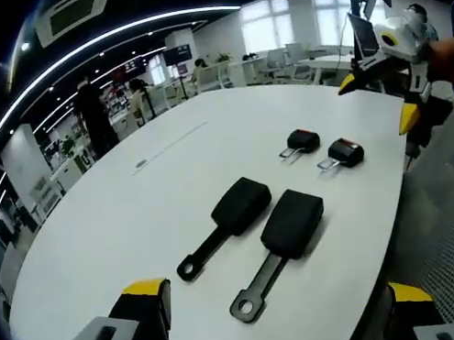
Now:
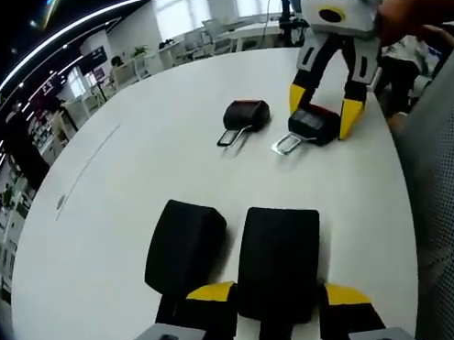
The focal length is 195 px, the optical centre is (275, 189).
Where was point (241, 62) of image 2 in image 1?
[315, 96]
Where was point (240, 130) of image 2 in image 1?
[296, 149]
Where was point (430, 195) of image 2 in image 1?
[416, 218]
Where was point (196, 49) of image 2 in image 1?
[278, 69]
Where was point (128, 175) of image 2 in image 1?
[211, 160]
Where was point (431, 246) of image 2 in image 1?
[406, 253]
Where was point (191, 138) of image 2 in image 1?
[262, 147]
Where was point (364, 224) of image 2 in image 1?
[354, 220]
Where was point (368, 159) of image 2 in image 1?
[375, 184]
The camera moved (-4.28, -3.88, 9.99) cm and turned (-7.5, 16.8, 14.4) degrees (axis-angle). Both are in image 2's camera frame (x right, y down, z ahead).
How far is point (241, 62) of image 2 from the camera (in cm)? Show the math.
Same point in image 1: (315, 96)
Lens distortion: too large to triangulate
Depth by eye ~ 45.1 cm
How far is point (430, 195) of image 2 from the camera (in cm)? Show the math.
Same point in image 1: (416, 218)
Lens distortion: too large to triangulate
Depth by eye ~ 16.0 cm
